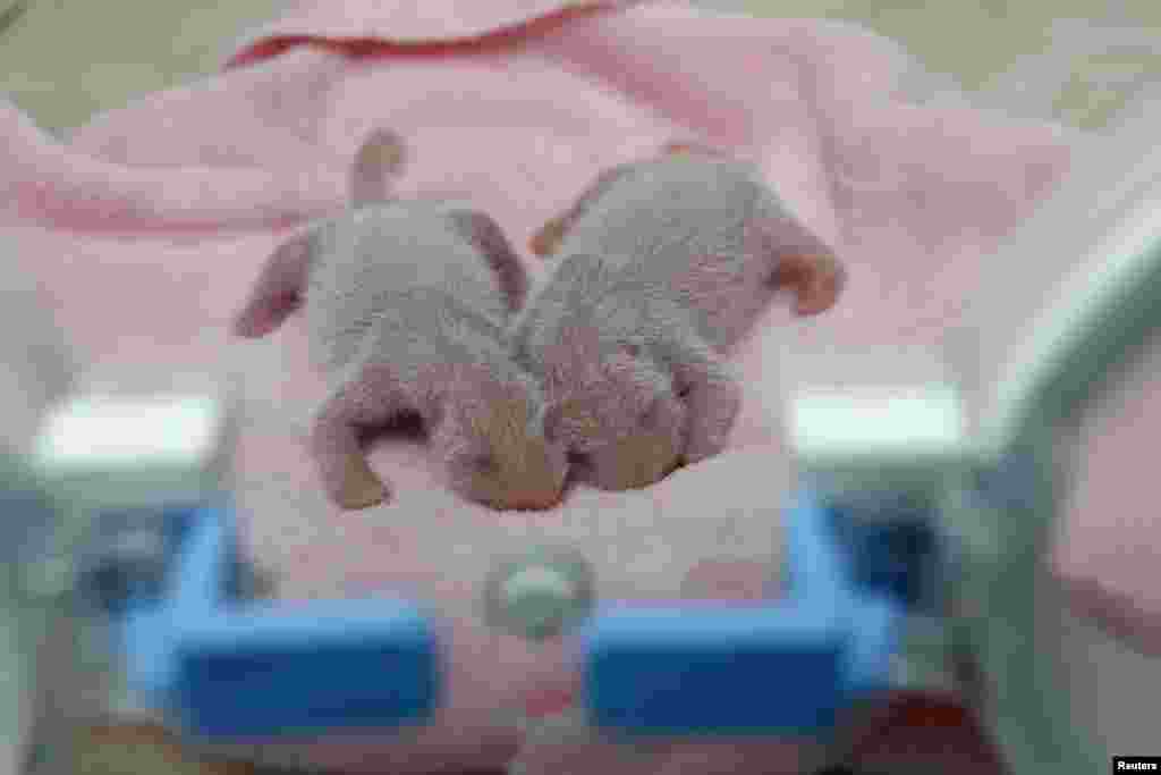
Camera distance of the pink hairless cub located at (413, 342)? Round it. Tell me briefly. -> 0.78 m from the camera.
